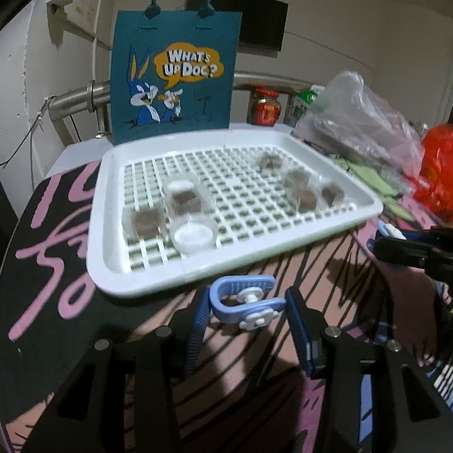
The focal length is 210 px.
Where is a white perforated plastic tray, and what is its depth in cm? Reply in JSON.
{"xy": [259, 225], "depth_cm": 20.8}
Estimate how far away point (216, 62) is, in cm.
33.8
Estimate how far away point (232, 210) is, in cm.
22.0
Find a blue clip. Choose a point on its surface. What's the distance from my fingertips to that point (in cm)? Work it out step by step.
Where the fingertips would meet: pixel (247, 291), depth: about 13.1 cm
Blue clip: pixel (253, 313), depth: about 10.8 cm
Forward = object depth - fingertip depth = 10.8 - 13.1 = -2.3 cm
Right of the fingertips: about 0.3 cm
Down from the fingertips: about 0.7 cm
Straight-line distance = sqrt(forward^2 + right^2 + down^2) = sqrt((-2.3)^2 + 0.3^2 + 0.7^2) = 2.4 cm
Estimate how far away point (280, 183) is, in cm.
27.8
